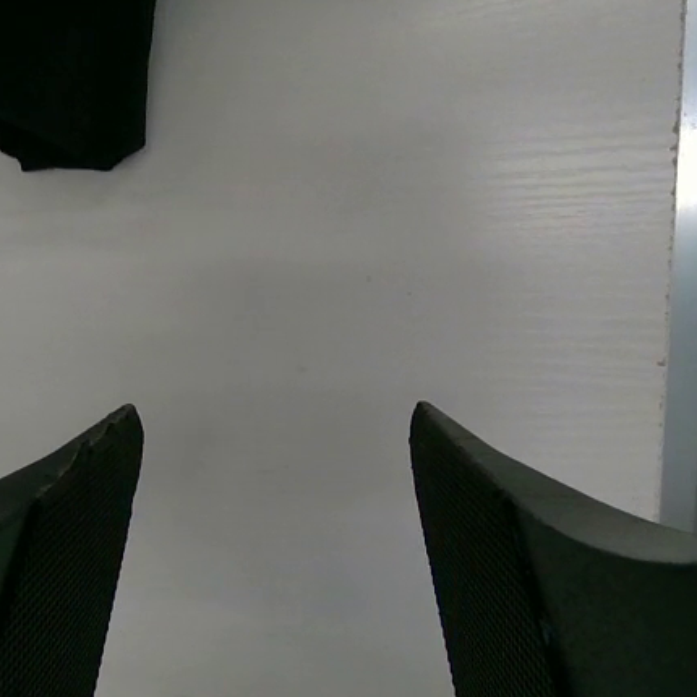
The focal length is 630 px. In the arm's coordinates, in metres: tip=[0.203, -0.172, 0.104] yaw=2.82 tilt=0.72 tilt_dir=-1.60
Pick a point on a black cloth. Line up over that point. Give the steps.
Black cloth: at (39, 39)
Going straight down, the gripper lands at: (334, 343)
Offset right in the image: about -0.104 m
Offset up in the image: about 0.110 m
Image right, in the arm's axes = (cos(yaw), sin(yaw)) = (cos(2.82), sin(2.82)) = (-0.949, 0.316)
Image up, in the arm's axes = (-sin(yaw), cos(yaw)) = (-0.316, -0.949)
Move = offset right * image right + offset up * image up = -0.104 * (-0.949, 0.316) + 0.110 * (-0.316, -0.949) = (0.064, -0.137) m
New position = tip + move = (0.203, -0.172) + (0.064, -0.137) = (0.267, -0.309) m
Length of the move = sqrt(0.064^2 + (-0.137)^2) = 0.151 m
Lined up to begin with (within 0.02 m)? 0.151 >= 0.02, so no
